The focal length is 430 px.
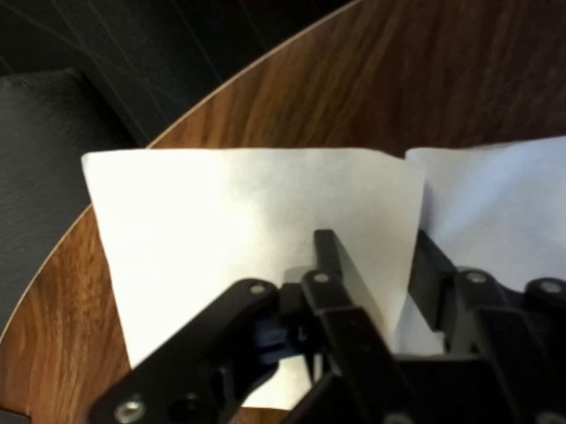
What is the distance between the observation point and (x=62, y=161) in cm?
90.2

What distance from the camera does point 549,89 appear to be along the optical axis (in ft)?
0.47

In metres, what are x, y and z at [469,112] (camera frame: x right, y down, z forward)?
(0.063, -0.034, 0.147)

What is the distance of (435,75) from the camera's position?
0.14m

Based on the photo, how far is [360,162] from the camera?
15.4 cm

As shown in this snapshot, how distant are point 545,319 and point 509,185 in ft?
0.18

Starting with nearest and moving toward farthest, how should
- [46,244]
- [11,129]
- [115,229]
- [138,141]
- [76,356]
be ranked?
1. [115,229]
2. [76,356]
3. [11,129]
4. [46,244]
5. [138,141]

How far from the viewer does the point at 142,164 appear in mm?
157

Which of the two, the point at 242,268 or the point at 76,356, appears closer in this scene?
the point at 242,268

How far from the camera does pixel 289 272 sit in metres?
0.17

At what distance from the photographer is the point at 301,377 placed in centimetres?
19.4

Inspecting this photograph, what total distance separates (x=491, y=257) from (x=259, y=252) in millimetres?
88

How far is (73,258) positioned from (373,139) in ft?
0.41

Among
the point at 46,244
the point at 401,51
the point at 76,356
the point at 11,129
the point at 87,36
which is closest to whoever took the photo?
the point at 401,51

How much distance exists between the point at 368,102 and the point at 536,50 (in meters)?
0.06

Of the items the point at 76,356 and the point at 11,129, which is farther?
the point at 11,129

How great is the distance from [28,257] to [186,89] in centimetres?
56.5

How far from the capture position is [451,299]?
0.12 metres

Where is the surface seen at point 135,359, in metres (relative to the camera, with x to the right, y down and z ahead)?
(-0.066, 0.066, 0.195)

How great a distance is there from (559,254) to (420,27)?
9.7 cm

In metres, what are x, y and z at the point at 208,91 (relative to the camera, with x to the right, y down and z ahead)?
(-0.200, -0.324, 1.167)

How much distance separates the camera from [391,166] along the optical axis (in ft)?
0.50

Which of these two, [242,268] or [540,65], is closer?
[540,65]
